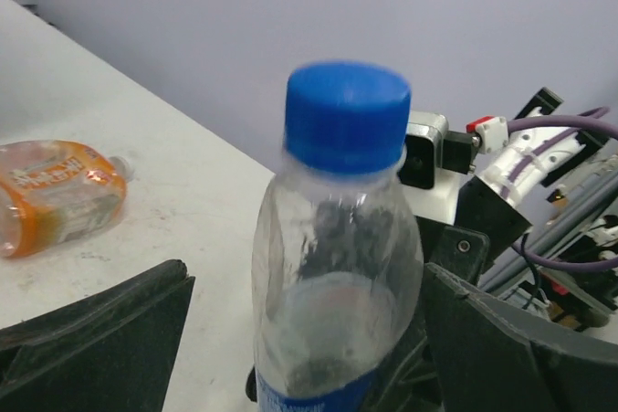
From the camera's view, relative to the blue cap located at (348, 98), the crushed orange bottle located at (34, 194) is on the left.
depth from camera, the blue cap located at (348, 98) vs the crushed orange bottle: closer
